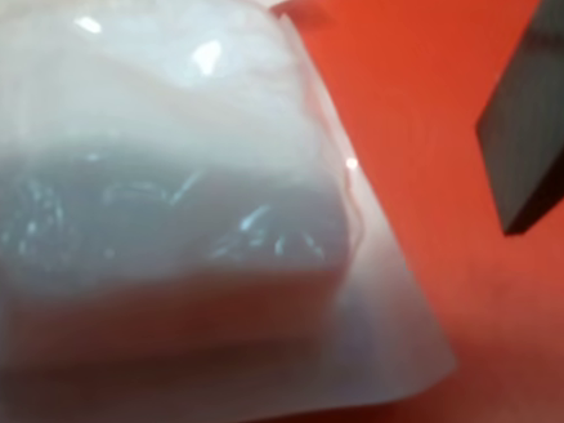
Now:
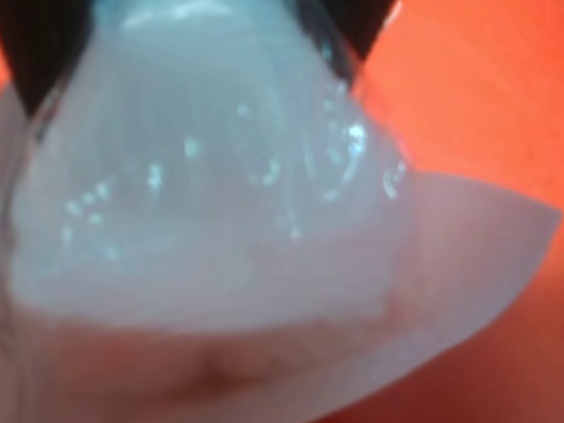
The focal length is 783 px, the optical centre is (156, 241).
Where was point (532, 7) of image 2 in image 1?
out of view
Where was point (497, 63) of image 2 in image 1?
out of view
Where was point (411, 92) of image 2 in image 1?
out of view
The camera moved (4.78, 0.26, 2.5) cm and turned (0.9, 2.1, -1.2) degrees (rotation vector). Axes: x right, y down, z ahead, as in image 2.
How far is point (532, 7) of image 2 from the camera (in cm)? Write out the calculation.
Match in image 1: out of view, so can't triangulate
Depth by eye ≈ 15.0 cm
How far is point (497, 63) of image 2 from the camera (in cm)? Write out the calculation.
Match in image 1: out of view, so can't triangulate
Depth by eye ≈ 13.9 cm
